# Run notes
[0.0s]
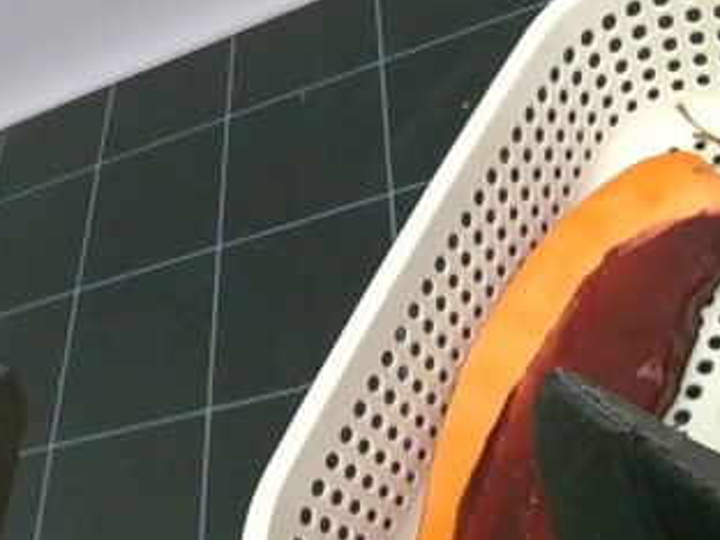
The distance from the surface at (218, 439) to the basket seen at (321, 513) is 130 mm.
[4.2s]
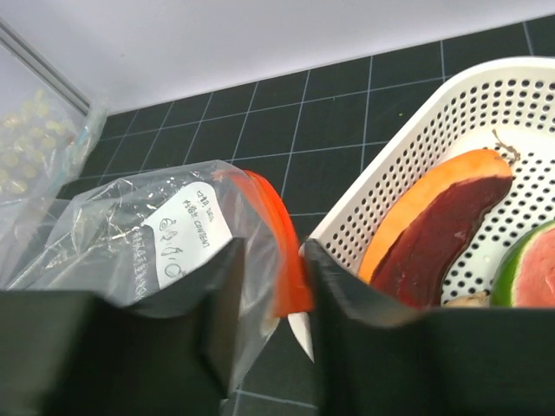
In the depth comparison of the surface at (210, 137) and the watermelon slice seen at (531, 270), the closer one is the watermelon slice seen at (531, 270).
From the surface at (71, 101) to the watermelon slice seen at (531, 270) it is 917 mm.
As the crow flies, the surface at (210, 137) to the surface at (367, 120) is 279 mm.
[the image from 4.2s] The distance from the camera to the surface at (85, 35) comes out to 666 mm.
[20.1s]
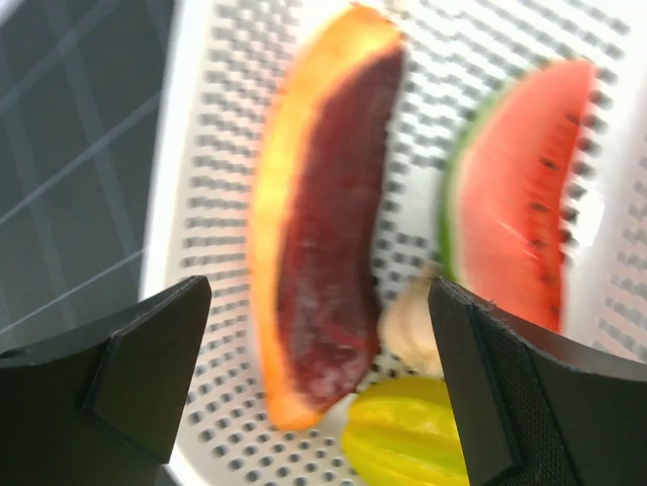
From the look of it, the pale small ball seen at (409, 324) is 206 mm from the camera.
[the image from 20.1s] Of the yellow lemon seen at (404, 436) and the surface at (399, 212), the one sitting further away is the surface at (399, 212).
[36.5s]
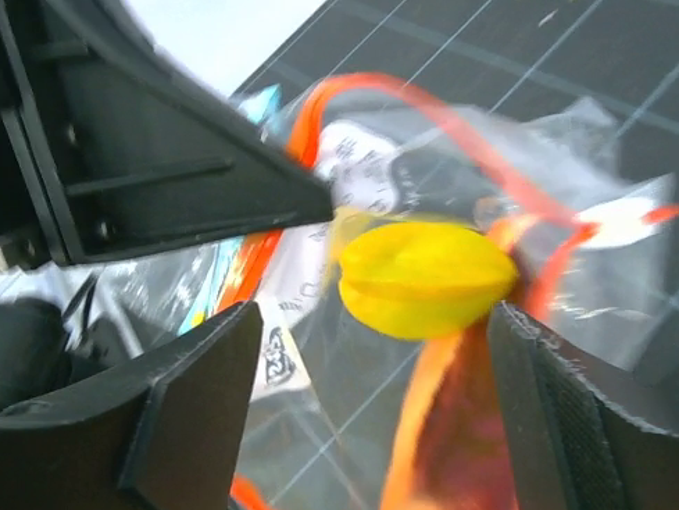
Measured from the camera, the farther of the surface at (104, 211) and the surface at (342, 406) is the surface at (342, 406).
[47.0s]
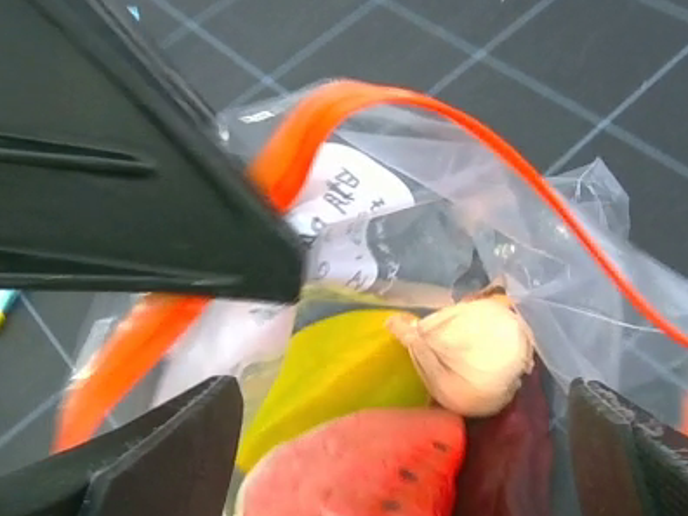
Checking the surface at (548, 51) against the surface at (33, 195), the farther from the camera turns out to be the surface at (548, 51).
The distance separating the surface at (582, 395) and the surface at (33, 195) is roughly 112 mm.
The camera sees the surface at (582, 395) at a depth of 133 mm.
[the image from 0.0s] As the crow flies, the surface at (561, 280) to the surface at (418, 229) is 72 mm.
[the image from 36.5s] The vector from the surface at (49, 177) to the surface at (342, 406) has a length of 262 mm.
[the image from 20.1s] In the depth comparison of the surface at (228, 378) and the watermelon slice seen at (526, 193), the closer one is the watermelon slice seen at (526, 193).
